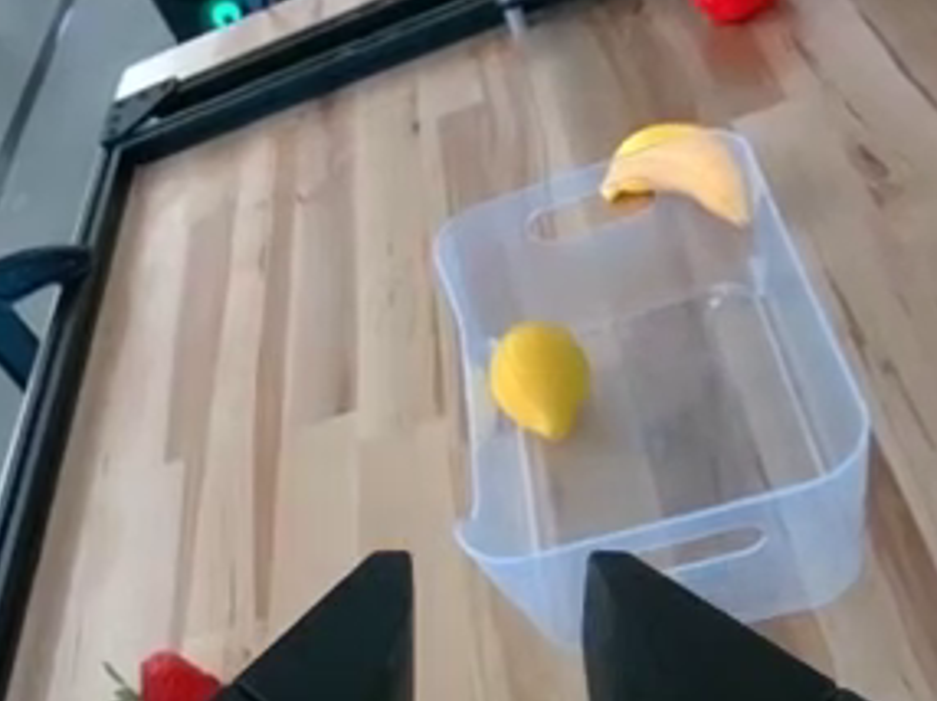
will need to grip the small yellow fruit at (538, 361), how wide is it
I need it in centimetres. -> About 4.4 cm
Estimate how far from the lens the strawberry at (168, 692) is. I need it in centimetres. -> About 45.7 cm
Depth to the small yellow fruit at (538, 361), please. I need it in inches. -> About 18.6 in
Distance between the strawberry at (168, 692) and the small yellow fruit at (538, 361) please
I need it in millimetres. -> About 217 mm
